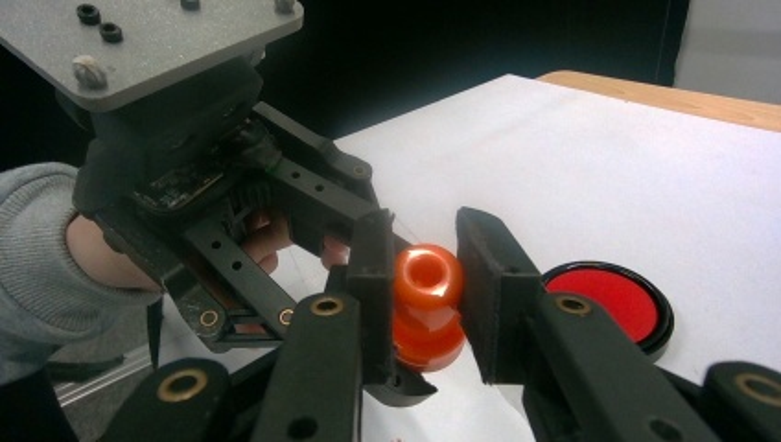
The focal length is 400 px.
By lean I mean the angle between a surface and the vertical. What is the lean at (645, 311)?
89 degrees

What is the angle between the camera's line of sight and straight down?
56 degrees

